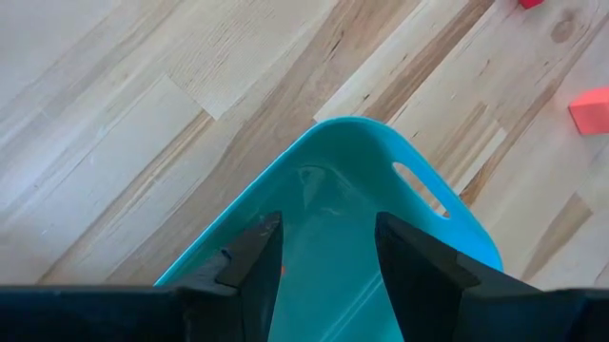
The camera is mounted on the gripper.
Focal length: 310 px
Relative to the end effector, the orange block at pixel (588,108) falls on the right.
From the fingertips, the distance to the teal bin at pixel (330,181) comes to 11 centimeters.
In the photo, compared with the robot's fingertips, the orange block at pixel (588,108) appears higher.
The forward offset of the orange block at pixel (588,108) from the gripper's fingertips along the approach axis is 17 centimeters.
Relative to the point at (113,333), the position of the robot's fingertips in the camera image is higher.
